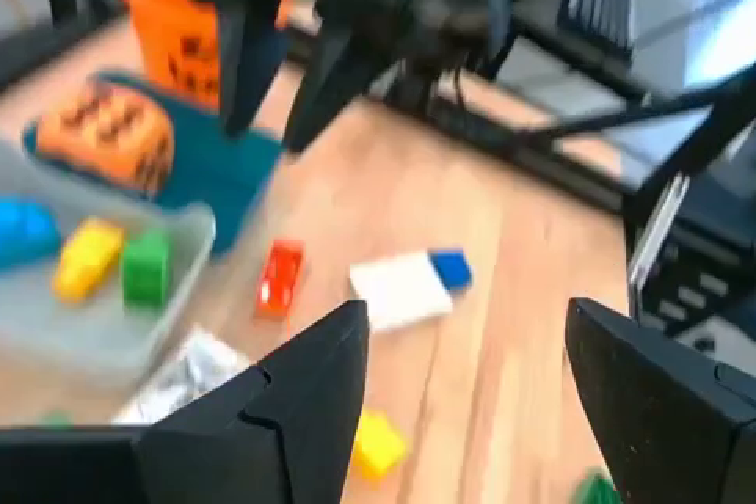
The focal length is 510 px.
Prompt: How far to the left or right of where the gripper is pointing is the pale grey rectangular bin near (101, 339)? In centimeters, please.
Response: Left 26 cm.

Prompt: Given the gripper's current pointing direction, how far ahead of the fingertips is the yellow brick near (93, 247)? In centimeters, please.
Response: 27 cm.

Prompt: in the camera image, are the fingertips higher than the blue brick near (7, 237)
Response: No.

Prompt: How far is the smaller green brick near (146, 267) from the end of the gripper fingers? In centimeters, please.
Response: 34 cm.

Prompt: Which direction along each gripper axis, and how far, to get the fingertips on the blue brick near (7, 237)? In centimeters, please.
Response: Left 31 cm / down 8 cm / forward 25 cm.

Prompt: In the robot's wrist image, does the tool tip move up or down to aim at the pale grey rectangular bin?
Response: Down.

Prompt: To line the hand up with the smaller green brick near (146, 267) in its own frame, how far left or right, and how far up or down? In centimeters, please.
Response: Left 21 cm / down 10 cm.

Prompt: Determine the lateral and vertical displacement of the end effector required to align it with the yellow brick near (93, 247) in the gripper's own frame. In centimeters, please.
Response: Left 27 cm / down 10 cm.

